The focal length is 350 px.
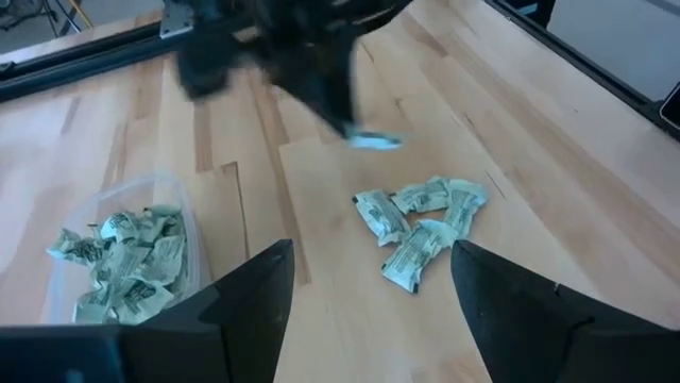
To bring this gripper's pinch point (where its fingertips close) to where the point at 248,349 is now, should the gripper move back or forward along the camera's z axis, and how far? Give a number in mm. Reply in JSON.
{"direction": "back", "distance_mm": 41}

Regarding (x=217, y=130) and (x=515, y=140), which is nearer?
(x=515, y=140)

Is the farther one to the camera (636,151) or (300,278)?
(636,151)

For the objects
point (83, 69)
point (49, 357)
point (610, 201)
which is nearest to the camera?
point (49, 357)

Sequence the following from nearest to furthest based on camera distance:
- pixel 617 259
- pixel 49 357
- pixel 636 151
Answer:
pixel 49 357 → pixel 617 259 → pixel 636 151

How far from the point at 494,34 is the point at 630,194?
24.5cm

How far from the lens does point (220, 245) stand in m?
0.29

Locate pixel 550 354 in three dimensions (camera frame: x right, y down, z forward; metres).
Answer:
(0.038, 0.029, 0.063)

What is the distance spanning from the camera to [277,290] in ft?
0.28

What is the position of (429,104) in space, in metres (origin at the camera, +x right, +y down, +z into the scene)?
(0.088, -0.093, 0.350)

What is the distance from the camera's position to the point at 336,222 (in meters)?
0.28

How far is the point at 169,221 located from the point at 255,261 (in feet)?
0.65

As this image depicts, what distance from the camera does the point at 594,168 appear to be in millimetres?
275

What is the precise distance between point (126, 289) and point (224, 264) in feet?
0.25

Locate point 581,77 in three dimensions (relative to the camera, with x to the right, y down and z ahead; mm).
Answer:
(239, -119, 342)

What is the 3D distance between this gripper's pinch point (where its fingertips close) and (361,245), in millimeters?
157

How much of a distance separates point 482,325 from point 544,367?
0.88 inches

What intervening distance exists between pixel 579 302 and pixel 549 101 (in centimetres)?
32.2

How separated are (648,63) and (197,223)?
1.499 ft

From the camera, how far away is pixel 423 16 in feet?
1.49

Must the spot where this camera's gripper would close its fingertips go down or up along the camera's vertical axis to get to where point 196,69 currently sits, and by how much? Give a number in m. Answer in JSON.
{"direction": "up", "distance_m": 0.094}

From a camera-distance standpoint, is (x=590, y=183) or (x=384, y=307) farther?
(x=590, y=183)

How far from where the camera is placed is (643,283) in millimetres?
218

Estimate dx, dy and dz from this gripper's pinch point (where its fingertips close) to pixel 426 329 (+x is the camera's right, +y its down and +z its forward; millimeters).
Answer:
(44, 67, 112)

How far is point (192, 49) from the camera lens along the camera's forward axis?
20.2 cm

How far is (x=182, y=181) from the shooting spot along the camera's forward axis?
339 mm

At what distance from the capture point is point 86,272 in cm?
28.9
